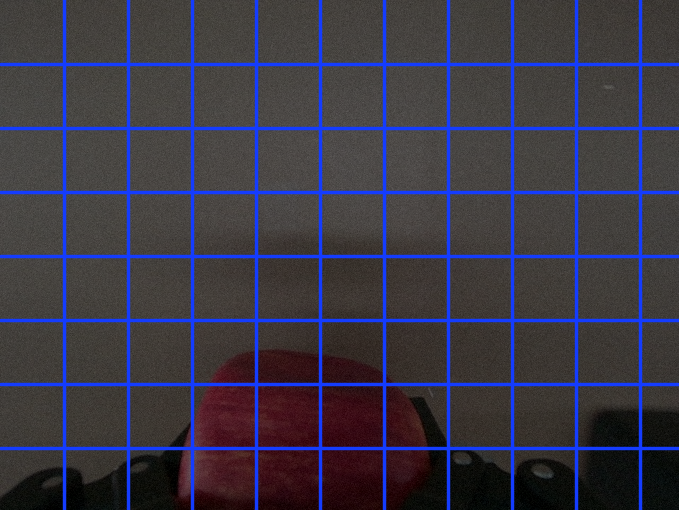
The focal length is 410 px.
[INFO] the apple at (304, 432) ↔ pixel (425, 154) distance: 20 cm
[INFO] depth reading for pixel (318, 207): 26 cm
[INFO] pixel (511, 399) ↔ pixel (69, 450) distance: 31 cm
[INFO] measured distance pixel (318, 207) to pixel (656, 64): 22 cm
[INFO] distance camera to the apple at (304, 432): 10 cm
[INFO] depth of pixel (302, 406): 10 cm
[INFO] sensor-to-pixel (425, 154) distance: 26 cm
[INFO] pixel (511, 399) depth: 28 cm
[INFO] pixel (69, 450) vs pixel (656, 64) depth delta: 4 cm
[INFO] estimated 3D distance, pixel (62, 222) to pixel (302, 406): 24 cm
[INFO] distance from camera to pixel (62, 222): 26 cm
